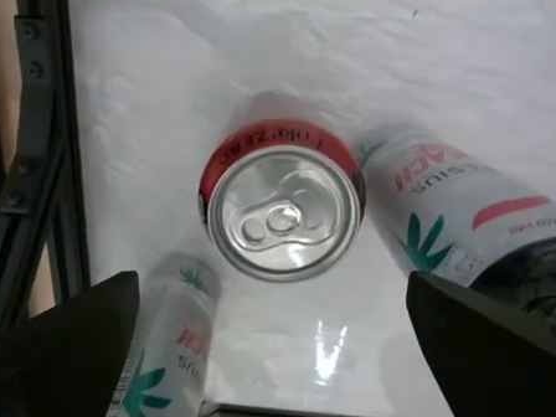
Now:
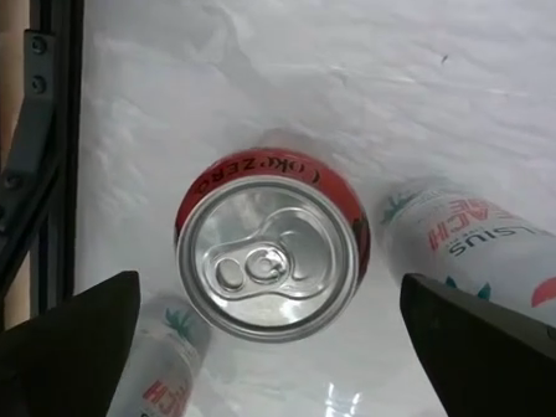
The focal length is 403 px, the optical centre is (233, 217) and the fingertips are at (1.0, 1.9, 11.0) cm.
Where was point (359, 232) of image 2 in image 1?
[358, 186]
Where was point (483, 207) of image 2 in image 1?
[440, 150]
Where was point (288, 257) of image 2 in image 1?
[301, 212]
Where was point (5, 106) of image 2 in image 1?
out of view
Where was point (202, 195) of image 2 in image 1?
[225, 167]
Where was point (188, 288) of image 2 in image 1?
[218, 244]
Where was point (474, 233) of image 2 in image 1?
[432, 174]
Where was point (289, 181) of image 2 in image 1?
[298, 149]
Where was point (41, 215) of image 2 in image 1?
[55, 194]
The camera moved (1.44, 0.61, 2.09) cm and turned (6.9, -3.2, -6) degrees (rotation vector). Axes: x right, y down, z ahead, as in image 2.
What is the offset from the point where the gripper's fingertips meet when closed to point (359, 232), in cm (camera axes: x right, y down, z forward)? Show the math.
Same point in image 1: (358, 186)
Lens distortion: small
Corrected for the turn = (358, 186) rotated by (-6.9, 3.2, 6) degrees = (383, 249)
Parallax in x = 383 - 359 = 24 px
Pixels from centre = 383 - 233 = 150 px
Depth = (focal length · move right - pixels from centre · move ahead) / parallax = (403 · 1.44 - 150 · 2.09) / 24 = (580.32 - 313.5) / 24 = 266.82 / 24 = 11.1 cm
Right of the camera = (x - centre x) · depth / focal length = (359 - 233) · 11.1 / 403 = 3.5 cm
Down from the camera = (y - centre y) · depth / focal length = (232 - 217) · 11.1 / 403 = 0.4 cm
Offset = (right, down, depth) - fingertips = (3.5, 0.4, 11.1) - (1.0, 1.9, 11.0) = (2.5, -1.5, 0.1) cm
Between the fingers? maybe
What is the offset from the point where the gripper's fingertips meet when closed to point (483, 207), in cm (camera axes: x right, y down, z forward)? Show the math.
Same point in image 1: (440, 150)
Lens distortion: too large to triangulate
Depth ≈ 17.2 cm
Right of the camera = (x - centre x) · depth / focal length = (483 - 233) · 17.2 / 403 = 10.7 cm
Down from the camera = (y - centre y) · depth / focal length = (207 - 217) · 17.2 / 403 = -0.4 cm
Offset = (right, down, depth) - fingertips = (10.7, -0.4, 17.2) - (1.0, 1.9, 11.0) = (9.7, -2.3, 6.2) cm
Between the fingers? no
